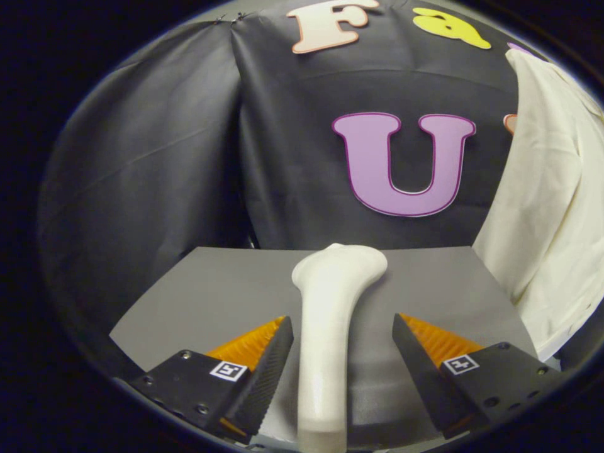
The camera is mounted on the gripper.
Q1. Out of the white garment steamer located at (328, 326) and the flat grey table located at (213, 296), which one is the farther away?
A1. The flat grey table.

Q2. Is pixel (499, 306) nearer the camera than pixel (250, 189), or is it the reverse?
A2. Pixel (499, 306).

Q3. How far from the camera would you say pixel (426, 92) is in m? Roughly is fine.
A3. Approximately 0.30 metres.

Q4. Which is nearer to the camera, would you say: pixel (440, 174) or pixel (282, 309)?
A4. Pixel (282, 309).

Q5. 0.56 metres: is pixel (426, 96) farther than that from the camera? (Y/N)
A5. N.

Q6. Find out if pixel (189, 210) is farther than 0.32 metres from the camera
(Y/N)
A6. Y.

Q7. What's the spatial distance between the white garment steamer located at (328, 326) and the flat grey table located at (213, 296) in m? Roughly is fine.
A7. Approximately 0.17 metres.

